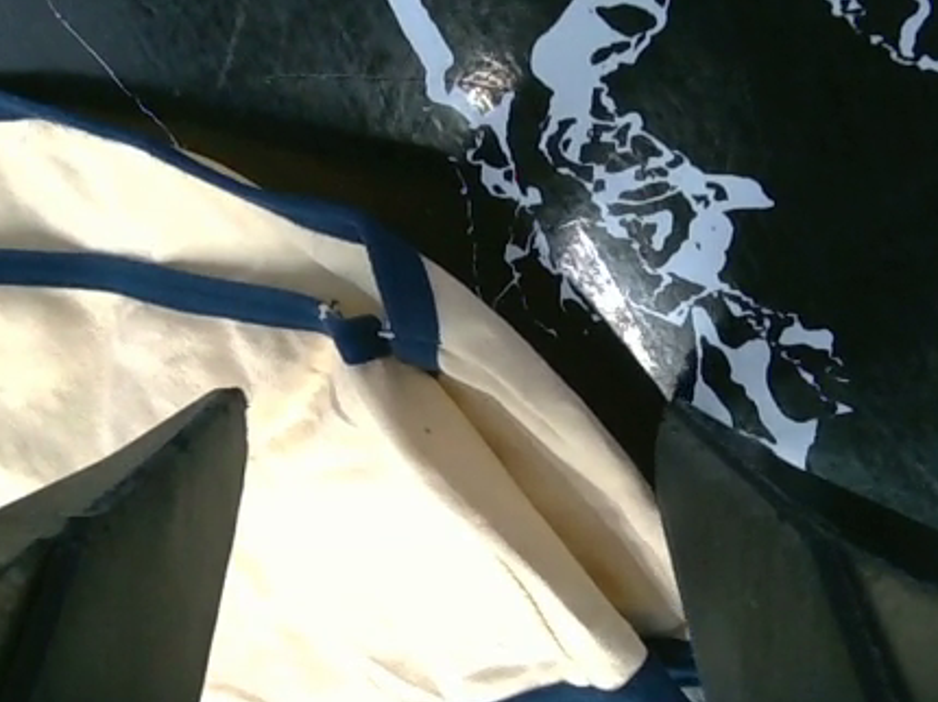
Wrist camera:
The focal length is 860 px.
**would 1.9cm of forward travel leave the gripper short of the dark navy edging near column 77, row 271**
yes

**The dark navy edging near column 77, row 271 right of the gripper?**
no

